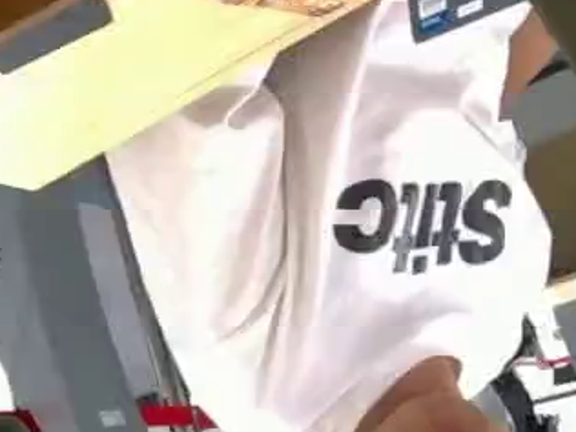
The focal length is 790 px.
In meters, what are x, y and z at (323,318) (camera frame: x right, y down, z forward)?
(0.026, 0.082, 0.648)

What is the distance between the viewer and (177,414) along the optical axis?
1.751m

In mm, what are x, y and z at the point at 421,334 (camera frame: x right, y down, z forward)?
(108, 101, 696)

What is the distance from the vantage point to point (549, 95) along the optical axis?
2722mm

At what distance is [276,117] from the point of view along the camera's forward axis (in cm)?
61.1

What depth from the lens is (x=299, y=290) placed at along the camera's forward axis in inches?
25.01

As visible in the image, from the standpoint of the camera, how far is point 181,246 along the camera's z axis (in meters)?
0.605

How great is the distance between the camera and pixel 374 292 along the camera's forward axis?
2.203ft

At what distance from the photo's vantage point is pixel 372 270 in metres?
0.669

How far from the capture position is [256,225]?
0.617m

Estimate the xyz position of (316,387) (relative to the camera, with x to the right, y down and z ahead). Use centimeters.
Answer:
(2.1, 14.1, 65.9)

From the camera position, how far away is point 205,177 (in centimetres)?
58.8
